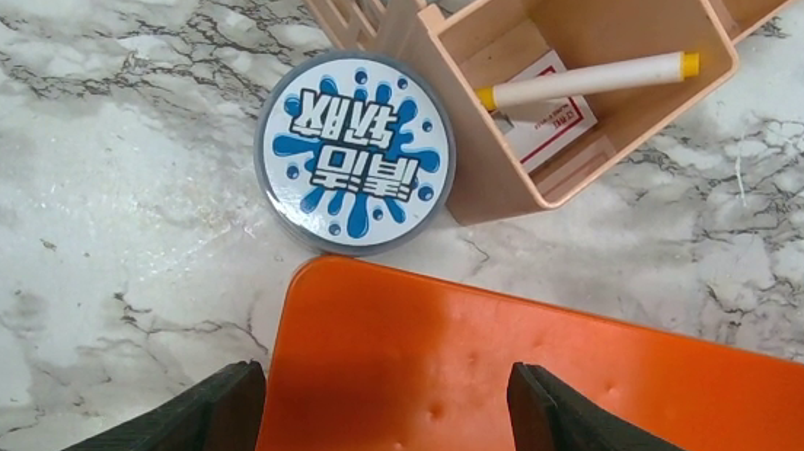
Query: Tell me the sideways distance I'd have to cover to line up with the white marker. Use centimetres. Round it.
Result: Right 9 cm.
Query: Tell me the sideways distance I'd have to cover to line up with the round blue-and-white tin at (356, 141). Use centimetres. Round it.
Result: Left 1 cm.
Query: Along the approach axis, how far is the white marker ahead of the jaws in centimetres? Round it.
Result: About 10 cm.
Query: Project the fingertip-to-round blue-and-white tin vector onto the approach axis: how long is it in centimetres? Round it.
Result: About 8 cm.
